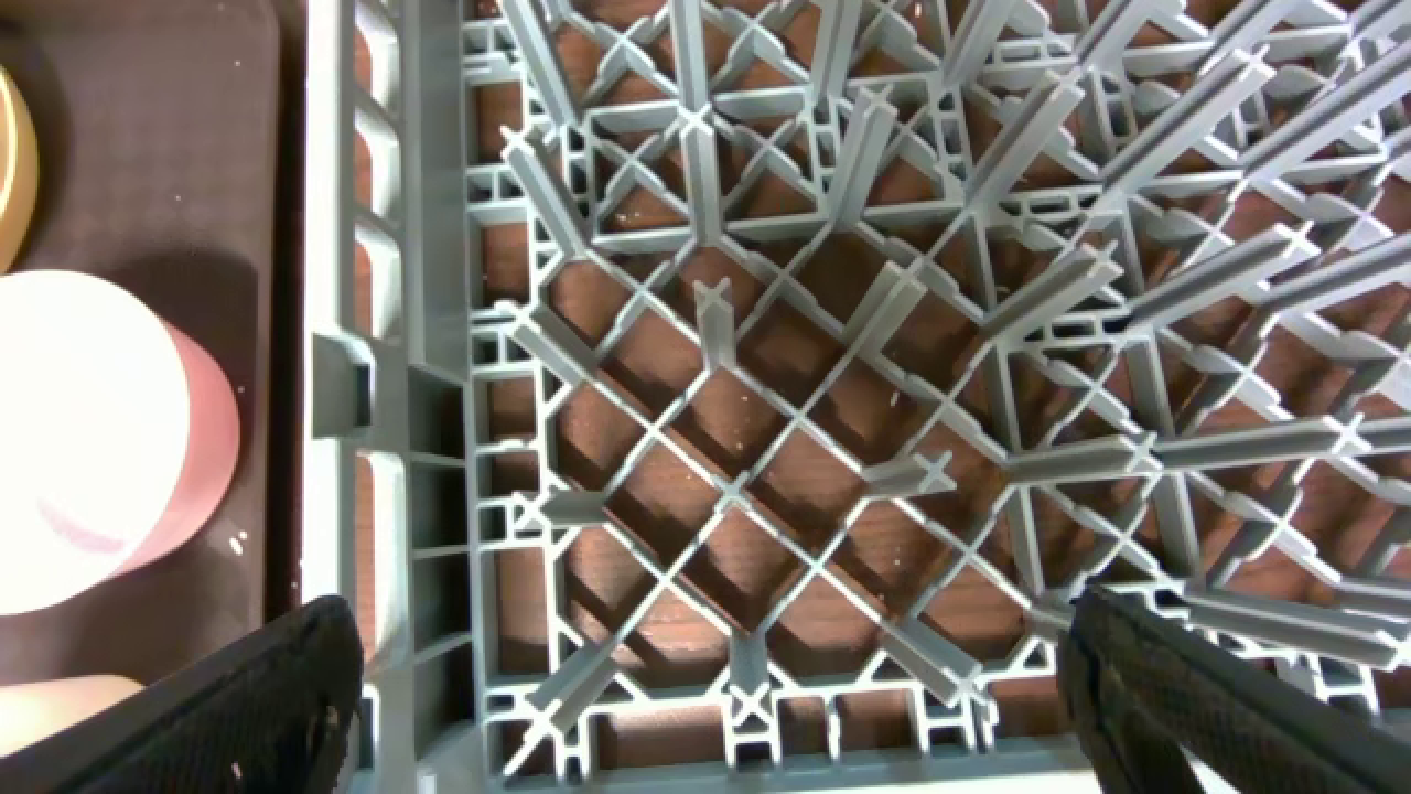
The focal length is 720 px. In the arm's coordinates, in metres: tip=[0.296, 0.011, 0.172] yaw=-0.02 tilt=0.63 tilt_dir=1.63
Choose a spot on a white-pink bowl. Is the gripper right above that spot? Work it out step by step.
White-pink bowl: pixel (120, 420)
Spot straight below the gripper: (726, 582)
Error right in the picture ≈ -0.247 m
Error up in the picture ≈ 0.061 m
Picture right, in the arm's axes = (cos(yaw), sin(yaw)) = (cos(-0.02), sin(-0.02)) = (1.000, -0.020)
Picture up, in the arm's axes = (-sin(yaw), cos(yaw)) = (0.020, 1.000)
Move = error right × picture right + error up × picture up = -0.247 × (1.000, -0.020) + 0.061 × (0.020, 1.000) = (-0.246, 0.066) m
Goal = tip + move = (0.296, 0.011) + (-0.246, 0.066) = (0.050, 0.077) m
Distance to move = √((-0.246)² + 0.066²) = 0.255 m
Lined up (within 0.02 m)? 0.255 ≥ 0.02, so no
